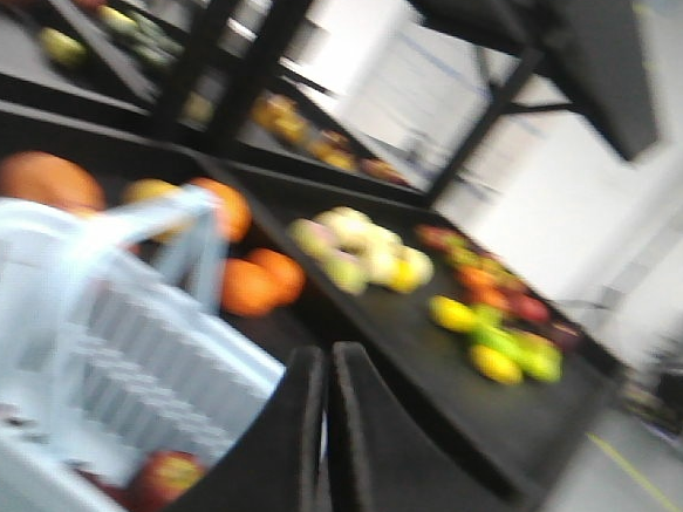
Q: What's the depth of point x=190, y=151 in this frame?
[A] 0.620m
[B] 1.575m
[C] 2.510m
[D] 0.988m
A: D
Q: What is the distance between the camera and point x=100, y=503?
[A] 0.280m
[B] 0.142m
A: A
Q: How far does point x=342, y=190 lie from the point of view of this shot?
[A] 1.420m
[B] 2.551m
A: A
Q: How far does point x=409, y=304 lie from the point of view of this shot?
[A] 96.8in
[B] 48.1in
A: B
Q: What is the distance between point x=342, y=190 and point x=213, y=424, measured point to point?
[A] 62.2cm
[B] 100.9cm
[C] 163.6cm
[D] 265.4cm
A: B
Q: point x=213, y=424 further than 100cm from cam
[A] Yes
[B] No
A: B
